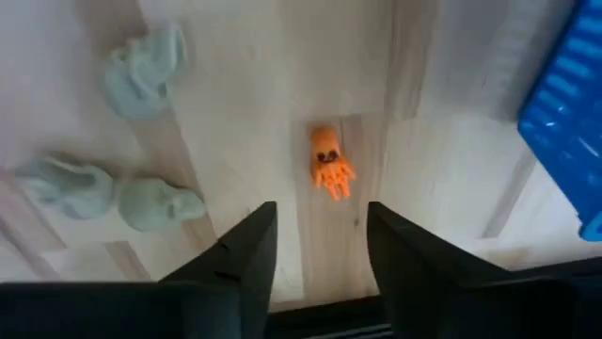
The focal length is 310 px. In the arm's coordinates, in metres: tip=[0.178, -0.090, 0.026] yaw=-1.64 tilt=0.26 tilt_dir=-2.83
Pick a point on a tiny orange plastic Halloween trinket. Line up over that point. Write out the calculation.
Tiny orange plastic Halloween trinket: pixel (333, 172)
Spot straight below the gripper: (316, 172)
Error right in the image ≈ 0.007 m
Error up in the image ≈ -0.001 m
Image right, in the arm's axes = (cos(yaw), sin(yaw)) = (cos(-1.64), sin(-1.64)) = (-0.069, -0.998)
Image up, in the arm's axes = (-sin(yaw), cos(yaw)) = (0.998, -0.069)
Move = error right · image right + error up · image up = 0.007 · (-0.069, -0.998) + (-0.001) · (0.998, -0.069) = (-0.001, -0.007) m
Target = tip + move = (0.178, -0.090) + (-0.001, -0.007) = (0.177, -0.097) m
Distance to move = √((-0.001)² + (-0.007)²) = 0.007 m
Lined up already (within 0.02 m)? 0.007 < 0.02, so yes
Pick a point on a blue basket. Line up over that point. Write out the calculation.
Blue basket: pixel (561, 114)
Spot straight below the gripper: (316, 172)
Error right in the image ≈ 0.093 m
Error up in the image ≈ 0.028 m
Image right, in the arm's axes = (cos(yaw), sin(yaw)) = (cos(-1.64), sin(-1.64)) = (-0.069, -0.998)
Image up, in the arm's axes = (-sin(yaw), cos(yaw)) = (0.998, -0.069)
Move = error right · image right + error up · image up = 0.093 · (-0.069, -0.998) + 0.028 · (0.998, -0.069) = (0.022, -0.095) m
Target = tip + move = (0.178, -0.090) + (0.022, -0.095) = (0.200, -0.185) m
Distance to move = √(0.022² + (-0.095)²) = 0.098 m
Lined up already (within 0.02 m)? 0.098 ≥ 0.02, so no
